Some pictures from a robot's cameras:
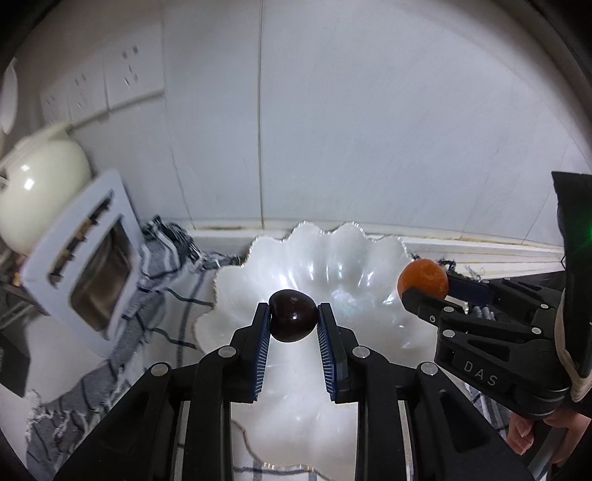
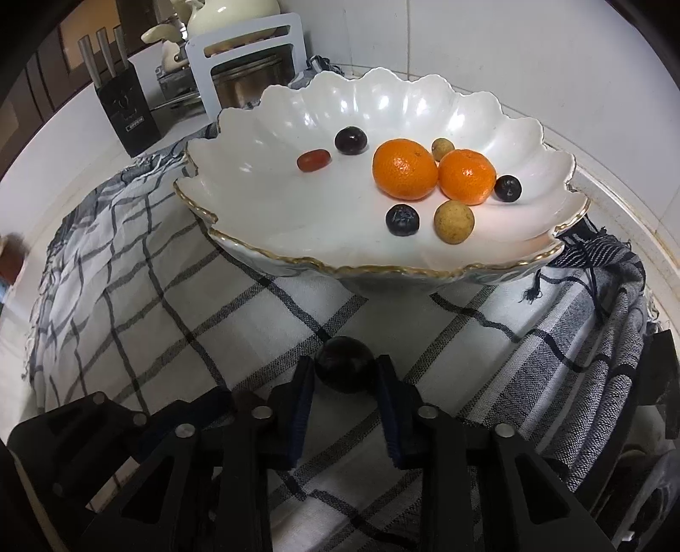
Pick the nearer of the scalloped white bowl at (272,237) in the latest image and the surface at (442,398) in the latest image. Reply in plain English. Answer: The surface at (442,398) in the latest image is the nearer one.
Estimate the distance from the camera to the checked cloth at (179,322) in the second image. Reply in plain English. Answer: Its depth is about 0.151 meters.
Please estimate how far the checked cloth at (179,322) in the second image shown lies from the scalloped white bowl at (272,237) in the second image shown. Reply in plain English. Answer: About 0.087 meters apart.
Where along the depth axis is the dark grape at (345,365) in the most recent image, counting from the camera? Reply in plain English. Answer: Around 0.109 meters.
